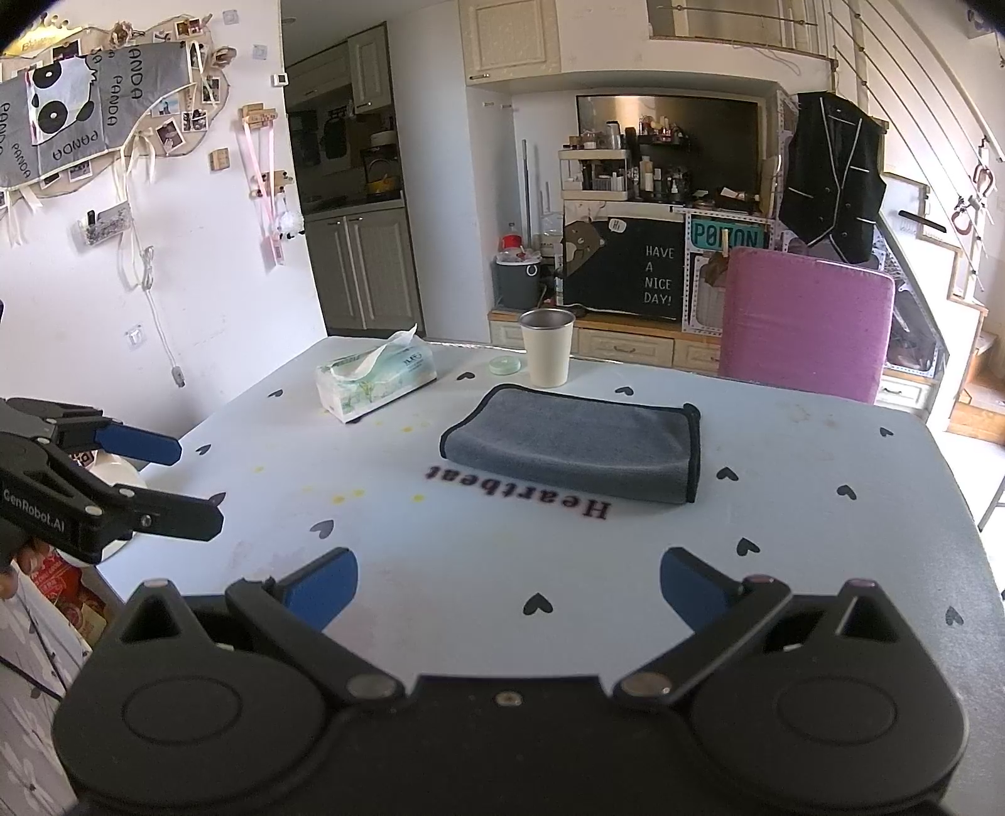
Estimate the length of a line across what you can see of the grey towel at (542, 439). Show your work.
Physical span: about 30.4 cm
Edge pixels: (449, 429), (700, 456)
Span in the image = sqrt((700 - 449)^2 + (456 - 429)^2) = 252 px
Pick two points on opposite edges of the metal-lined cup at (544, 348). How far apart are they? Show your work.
Physical span: about 6.6 cm
Edge pixels: (525, 348), (570, 348)
Span in the image = 570 - 525 = 45 px
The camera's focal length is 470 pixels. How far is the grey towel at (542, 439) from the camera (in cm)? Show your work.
Distance = focal length * physical span / span in the image = 470 * 30.4 / 252 = 56.7 cm
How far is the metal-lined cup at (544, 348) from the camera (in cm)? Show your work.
Distance = focal length * physical span / span in the image = 470 * 6.6 / 45 = 68.9 cm
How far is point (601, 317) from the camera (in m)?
2.30
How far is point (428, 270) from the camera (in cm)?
247.4
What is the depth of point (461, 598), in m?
0.40
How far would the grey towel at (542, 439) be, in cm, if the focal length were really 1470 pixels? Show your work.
Distance = focal length * physical span / span in the image = 1470 * 30.4 / 252 = 177.3 cm
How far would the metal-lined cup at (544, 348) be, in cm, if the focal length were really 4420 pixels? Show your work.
Distance = focal length * physical span / span in the image = 4420 * 6.6 / 45 = 648.3 cm
